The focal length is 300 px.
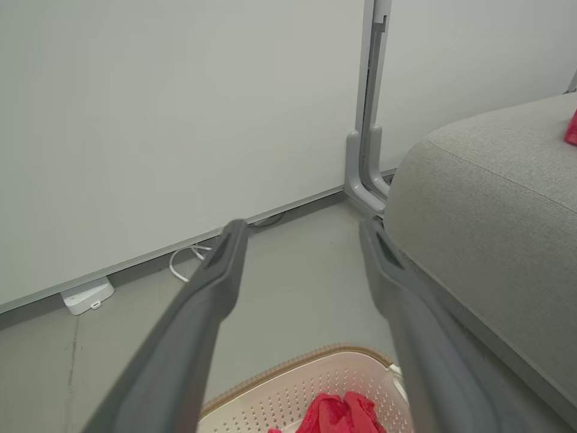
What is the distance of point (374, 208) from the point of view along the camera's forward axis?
776mm

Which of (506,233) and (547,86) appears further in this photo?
(547,86)

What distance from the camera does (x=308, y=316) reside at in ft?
2.030

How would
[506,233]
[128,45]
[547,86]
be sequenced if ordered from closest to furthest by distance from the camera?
1. [506,233]
2. [128,45]
3. [547,86]

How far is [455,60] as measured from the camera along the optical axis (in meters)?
0.780

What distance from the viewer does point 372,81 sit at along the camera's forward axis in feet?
2.326

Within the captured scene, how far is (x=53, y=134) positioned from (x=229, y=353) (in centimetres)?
48.6

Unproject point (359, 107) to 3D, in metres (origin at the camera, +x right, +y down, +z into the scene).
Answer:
(0.184, -0.281, 0.733)

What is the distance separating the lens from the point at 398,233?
573mm

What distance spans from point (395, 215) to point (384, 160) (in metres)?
0.365

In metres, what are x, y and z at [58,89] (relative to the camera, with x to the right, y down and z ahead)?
(-0.358, -0.197, 0.461)

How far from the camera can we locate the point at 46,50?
43.0 centimetres

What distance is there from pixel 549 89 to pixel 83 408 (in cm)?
175.9

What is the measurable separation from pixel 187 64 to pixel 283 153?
276mm

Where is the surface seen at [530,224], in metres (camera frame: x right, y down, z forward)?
(0.306, 0.011, 0.341)

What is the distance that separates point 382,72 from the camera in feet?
2.310

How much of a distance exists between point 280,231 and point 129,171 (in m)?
0.404

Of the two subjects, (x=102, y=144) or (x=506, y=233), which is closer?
(x=506, y=233)

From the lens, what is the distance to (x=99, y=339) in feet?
2.021

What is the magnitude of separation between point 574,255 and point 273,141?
565 mm

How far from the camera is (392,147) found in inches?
34.03

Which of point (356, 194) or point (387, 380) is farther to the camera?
point (356, 194)

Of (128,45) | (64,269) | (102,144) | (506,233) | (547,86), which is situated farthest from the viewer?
(547,86)
